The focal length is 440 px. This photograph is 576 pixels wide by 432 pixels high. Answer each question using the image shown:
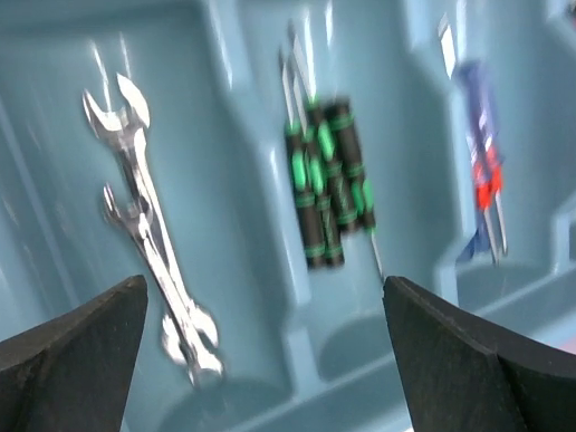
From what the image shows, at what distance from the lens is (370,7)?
0.902ft

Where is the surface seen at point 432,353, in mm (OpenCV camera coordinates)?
(35, 33, 108)

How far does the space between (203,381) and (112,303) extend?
0.676 ft

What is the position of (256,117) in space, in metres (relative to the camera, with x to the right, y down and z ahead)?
(-0.016, -0.050, 0.222)

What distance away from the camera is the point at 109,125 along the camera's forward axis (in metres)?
0.24

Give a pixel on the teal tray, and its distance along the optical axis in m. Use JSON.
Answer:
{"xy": [41, 13], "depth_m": 0.188}

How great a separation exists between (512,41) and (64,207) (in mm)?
323

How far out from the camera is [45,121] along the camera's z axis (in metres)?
0.22

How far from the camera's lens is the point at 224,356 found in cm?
30.2

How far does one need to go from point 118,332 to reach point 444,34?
306mm

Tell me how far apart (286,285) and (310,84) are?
0.14m

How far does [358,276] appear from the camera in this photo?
0.33 metres

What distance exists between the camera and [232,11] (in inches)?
8.56

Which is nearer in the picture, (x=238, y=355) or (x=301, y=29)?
(x=301, y=29)

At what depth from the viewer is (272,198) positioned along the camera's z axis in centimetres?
22.5

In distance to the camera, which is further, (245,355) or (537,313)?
(537,313)

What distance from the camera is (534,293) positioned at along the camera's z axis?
34.8cm

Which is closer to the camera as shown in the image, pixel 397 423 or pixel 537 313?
pixel 397 423
